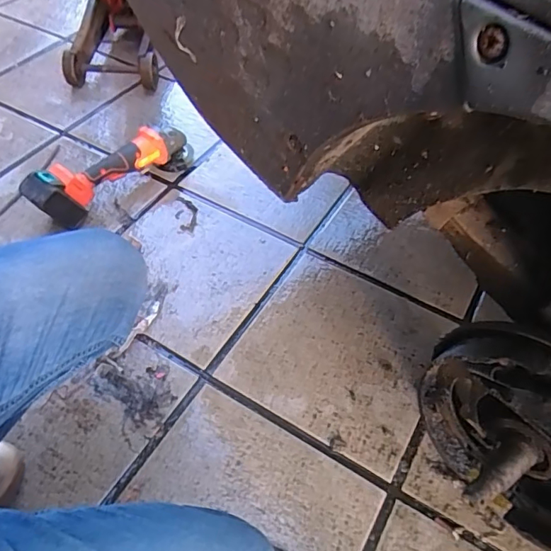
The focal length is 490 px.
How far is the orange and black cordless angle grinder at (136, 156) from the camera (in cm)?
100.3
